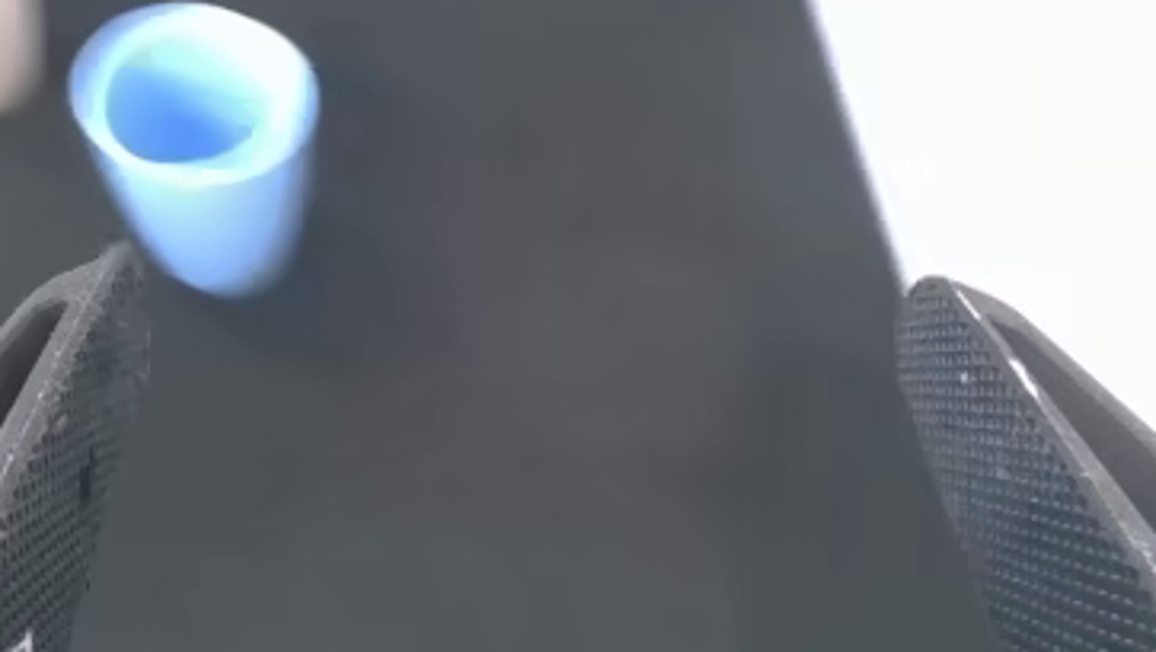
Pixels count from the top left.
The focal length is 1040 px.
### Is more or less of the blue cup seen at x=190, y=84 found on the photo's left half than on its right half?
more

### Should the camera pan left to bring the blue cup to the centre of the shot?
yes

